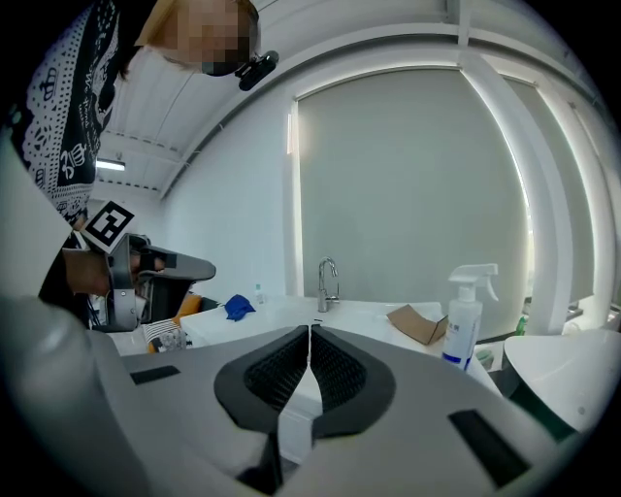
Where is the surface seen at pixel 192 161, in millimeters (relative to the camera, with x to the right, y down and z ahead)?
(-1937, -1524, 1758)

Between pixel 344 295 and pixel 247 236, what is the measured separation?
2.594 feet

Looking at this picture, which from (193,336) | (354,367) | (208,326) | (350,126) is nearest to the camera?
(354,367)

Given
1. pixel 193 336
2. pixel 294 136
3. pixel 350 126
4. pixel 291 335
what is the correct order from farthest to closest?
pixel 294 136 → pixel 350 126 → pixel 193 336 → pixel 291 335

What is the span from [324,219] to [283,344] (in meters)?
0.899

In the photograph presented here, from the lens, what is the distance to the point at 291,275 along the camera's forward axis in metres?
0.909

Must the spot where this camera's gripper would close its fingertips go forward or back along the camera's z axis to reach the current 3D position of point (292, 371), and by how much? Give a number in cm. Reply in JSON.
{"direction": "back", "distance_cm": 2.6}

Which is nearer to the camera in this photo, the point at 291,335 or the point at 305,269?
the point at 291,335

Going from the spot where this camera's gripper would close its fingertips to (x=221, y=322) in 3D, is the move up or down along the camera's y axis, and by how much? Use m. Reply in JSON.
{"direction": "down", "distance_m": 0.255}

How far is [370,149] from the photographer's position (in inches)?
30.73

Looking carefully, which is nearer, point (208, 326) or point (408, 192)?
point (208, 326)

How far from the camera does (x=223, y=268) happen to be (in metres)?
1.172

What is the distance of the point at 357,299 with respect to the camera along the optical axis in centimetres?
83.2

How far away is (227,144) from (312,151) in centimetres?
107.2

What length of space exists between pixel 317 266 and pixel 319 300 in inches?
12.38

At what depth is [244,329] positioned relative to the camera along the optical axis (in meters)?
0.524

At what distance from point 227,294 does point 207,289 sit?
1.400 feet

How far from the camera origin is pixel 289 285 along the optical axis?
88.2cm

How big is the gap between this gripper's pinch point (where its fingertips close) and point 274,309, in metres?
0.720

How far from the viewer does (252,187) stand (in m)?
1.006

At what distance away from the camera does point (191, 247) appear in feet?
5.104

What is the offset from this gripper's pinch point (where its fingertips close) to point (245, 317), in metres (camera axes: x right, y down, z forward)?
(-0.306, 0.254, 0.525)

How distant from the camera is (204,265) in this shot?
195 millimetres

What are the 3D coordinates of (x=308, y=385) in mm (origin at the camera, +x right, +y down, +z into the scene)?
(-4, 266, 234)

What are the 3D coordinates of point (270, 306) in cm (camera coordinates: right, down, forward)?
(-23.0, 30.0, 79.3)

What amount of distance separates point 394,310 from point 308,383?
0.463 m

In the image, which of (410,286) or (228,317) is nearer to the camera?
(228,317)
